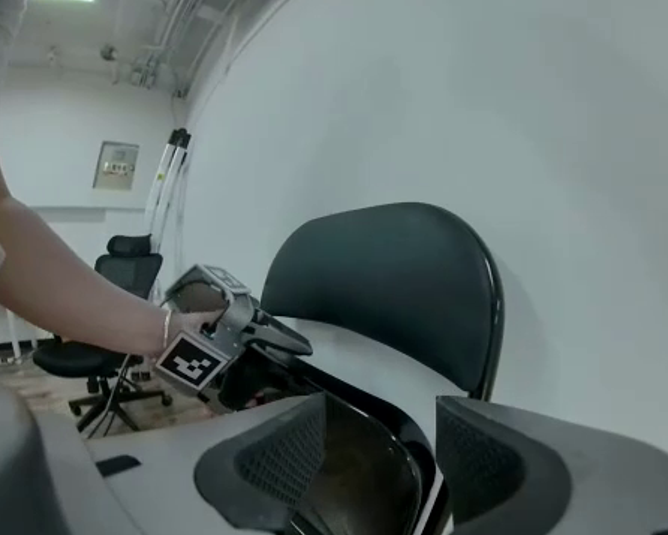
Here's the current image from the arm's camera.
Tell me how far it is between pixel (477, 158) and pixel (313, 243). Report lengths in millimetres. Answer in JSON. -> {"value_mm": 286}
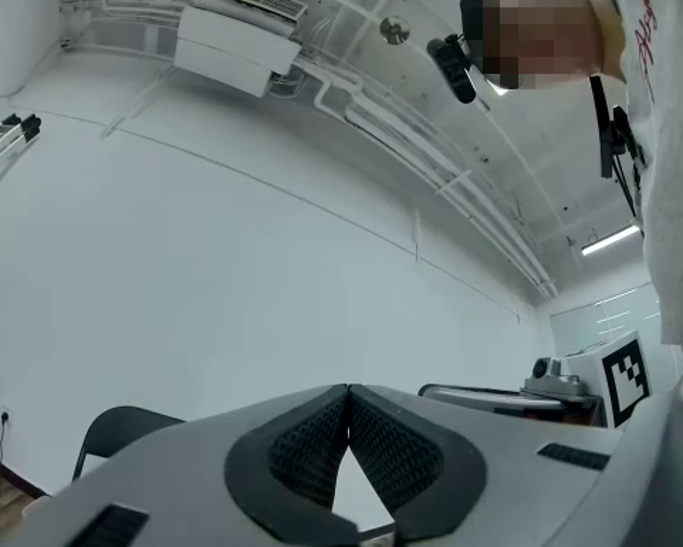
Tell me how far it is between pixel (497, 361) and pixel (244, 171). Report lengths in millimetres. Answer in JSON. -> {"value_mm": 3108}
